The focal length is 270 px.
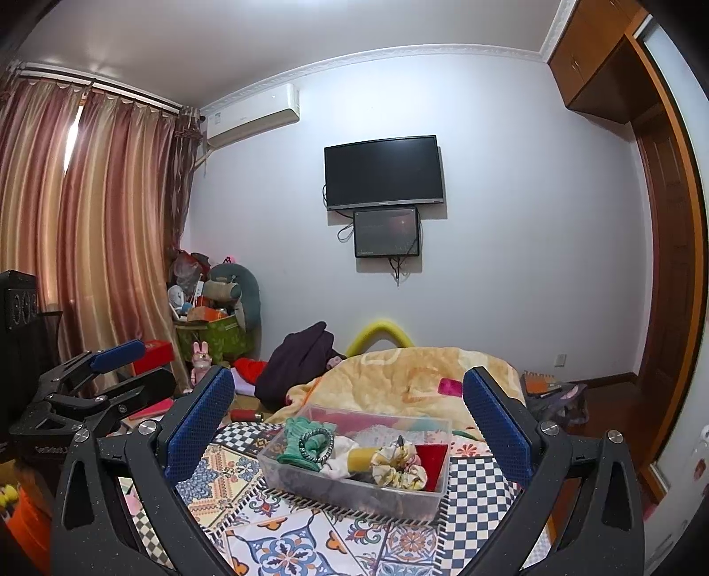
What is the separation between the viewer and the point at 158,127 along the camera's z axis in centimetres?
155.3

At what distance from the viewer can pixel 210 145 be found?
1.923 m

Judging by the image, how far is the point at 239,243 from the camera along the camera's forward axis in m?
1.974

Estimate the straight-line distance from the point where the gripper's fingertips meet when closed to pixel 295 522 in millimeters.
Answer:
314

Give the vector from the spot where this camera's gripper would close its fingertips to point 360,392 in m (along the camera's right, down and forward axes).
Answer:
(0.045, 0.297, 0.756)

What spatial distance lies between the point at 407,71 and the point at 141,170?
2048 mm

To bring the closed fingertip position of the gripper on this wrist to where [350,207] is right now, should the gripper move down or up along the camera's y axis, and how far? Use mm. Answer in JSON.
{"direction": "up", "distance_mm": 564}

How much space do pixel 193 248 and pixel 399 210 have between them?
1755 millimetres

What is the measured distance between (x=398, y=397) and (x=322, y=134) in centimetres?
170.4

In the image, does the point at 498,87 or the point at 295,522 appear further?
the point at 498,87

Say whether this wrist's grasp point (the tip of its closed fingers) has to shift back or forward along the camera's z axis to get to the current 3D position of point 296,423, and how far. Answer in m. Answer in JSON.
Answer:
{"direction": "forward", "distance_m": 0.257}

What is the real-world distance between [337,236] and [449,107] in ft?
3.852

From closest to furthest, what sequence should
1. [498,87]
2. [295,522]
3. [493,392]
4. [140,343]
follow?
[493,392]
[140,343]
[295,522]
[498,87]

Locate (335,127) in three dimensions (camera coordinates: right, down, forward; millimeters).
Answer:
(-76, -1140, 1637)

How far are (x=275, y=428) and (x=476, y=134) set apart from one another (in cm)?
184.5

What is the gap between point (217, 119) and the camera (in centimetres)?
176.4

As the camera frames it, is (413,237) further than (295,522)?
Yes

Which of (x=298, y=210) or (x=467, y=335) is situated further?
(x=298, y=210)

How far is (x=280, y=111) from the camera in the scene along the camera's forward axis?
160.0 cm

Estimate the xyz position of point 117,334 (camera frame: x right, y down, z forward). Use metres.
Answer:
(-1.514, 0.268, 1.322)

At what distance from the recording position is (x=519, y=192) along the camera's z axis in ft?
4.475

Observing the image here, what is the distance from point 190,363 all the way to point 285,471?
5.797 ft

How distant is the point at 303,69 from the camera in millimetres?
1585

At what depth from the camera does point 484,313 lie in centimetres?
154.7

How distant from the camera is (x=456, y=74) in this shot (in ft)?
4.342

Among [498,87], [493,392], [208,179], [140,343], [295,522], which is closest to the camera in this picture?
[493,392]

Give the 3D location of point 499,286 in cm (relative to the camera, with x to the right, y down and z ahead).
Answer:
(93.6, -4.7, 149.4)
